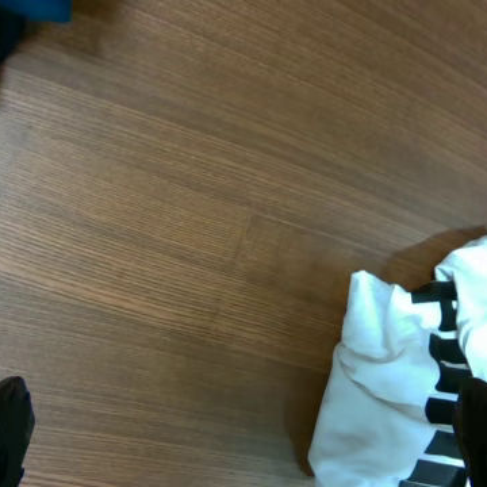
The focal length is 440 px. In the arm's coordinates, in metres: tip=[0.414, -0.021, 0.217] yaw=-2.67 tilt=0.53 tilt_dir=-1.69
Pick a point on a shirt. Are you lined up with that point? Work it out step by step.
Shirt: at (395, 365)
Spot straight below the gripper: (145, 283)
Error right in the picture ≈ 0.178 m
Error up in the picture ≈ -0.062 m
Picture right, in the arm's axes = (cos(yaw), sin(yaw)) = (cos(-2.67), sin(-2.67)) = (-0.891, -0.454)
Picture up, in the arm's axes = (-sin(yaw), cos(yaw)) = (0.454, -0.891)
Move = error right × picture right + error up × picture up = 0.178 × (-0.891, -0.454) + (-0.062) × (0.454, -0.891) = (-0.187, -0.026) m
Target = tip + move = (0.414, -0.021) + (-0.187, -0.026) = (0.227, -0.047) m
Distance to move = √((-0.187)² + (-0.026)²) = 0.189 m
Lined up (within 0.02 m)? 0.189 ≥ 0.02, so no
